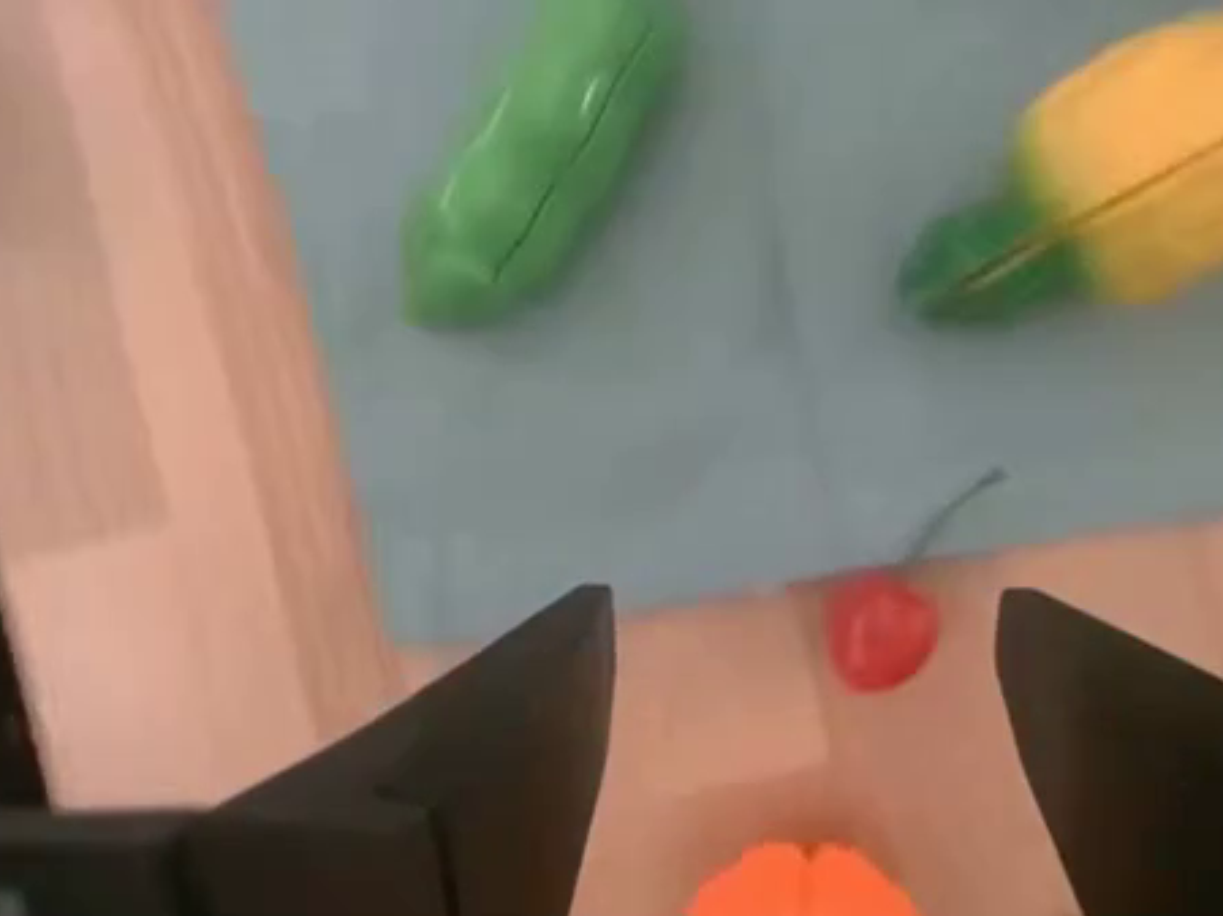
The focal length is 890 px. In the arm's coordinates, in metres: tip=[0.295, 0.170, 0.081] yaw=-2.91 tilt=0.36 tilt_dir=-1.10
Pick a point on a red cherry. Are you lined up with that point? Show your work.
Red cherry: at (879, 631)
Where the gripper would land: (823, 564)
Offset right in the picture ≈ 0.011 m
Offset up in the picture ≈ -0.013 m
Picture right, in the arm's axes = (cos(yaw), sin(yaw)) = (cos(-2.91), sin(-2.91)) = (-0.973, -0.230)
Picture up, in the arm's axes = (-sin(yaw), cos(yaw)) = (0.230, -0.973)
Move = offset right × picture right + offset up × picture up = 0.011 × (-0.973, -0.230) + (-0.013) × (0.230, -0.973) = (-0.014, 0.010) m
New position = tip + move = (0.295, 0.170) + (-0.014, 0.010) = (0.281, 0.180) m
Distance to move = √((-0.014)² + 0.010²) = 0.017 m
Lined up (within 0.02 m)? 0.017 < 0.02, so yes
